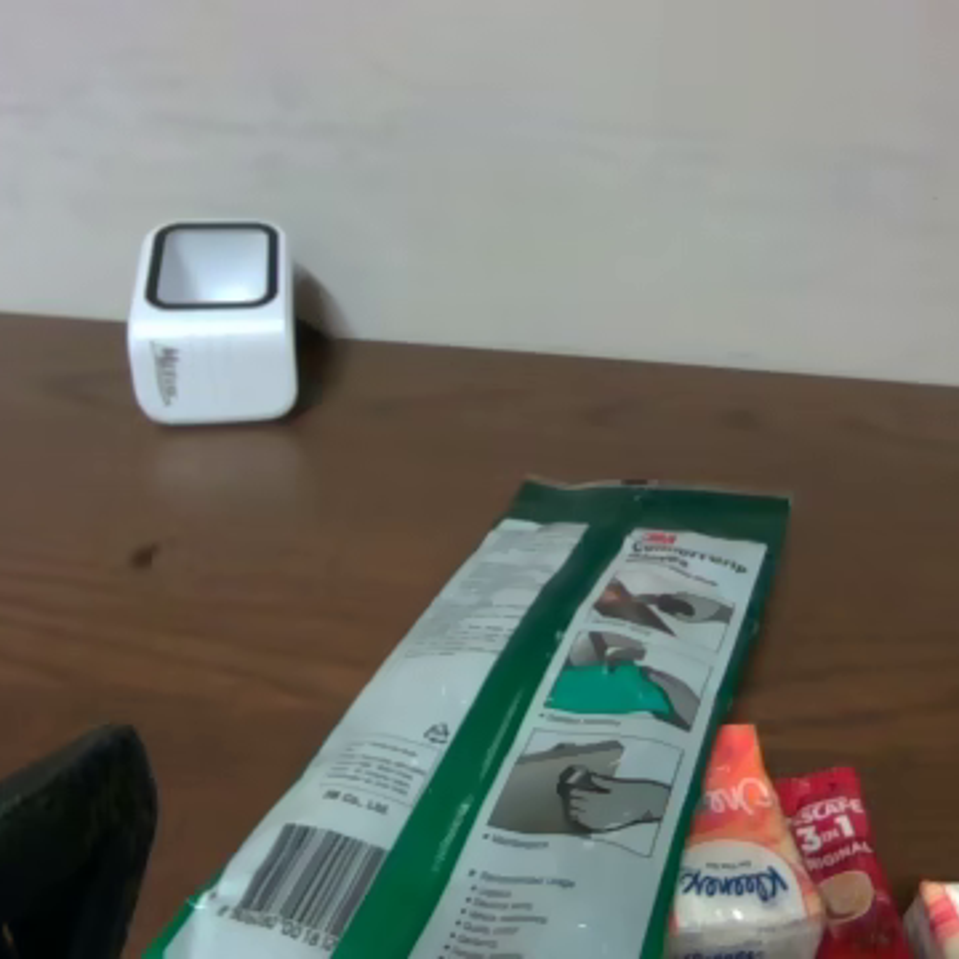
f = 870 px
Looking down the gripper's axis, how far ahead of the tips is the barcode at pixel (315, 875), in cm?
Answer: 10.4 cm
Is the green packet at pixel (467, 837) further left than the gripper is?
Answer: yes
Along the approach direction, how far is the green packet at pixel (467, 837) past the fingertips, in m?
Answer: 0.114 m
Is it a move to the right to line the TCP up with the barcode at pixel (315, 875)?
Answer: no
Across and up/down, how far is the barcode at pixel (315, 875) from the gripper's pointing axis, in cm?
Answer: left 7.4 cm / down 13.5 cm
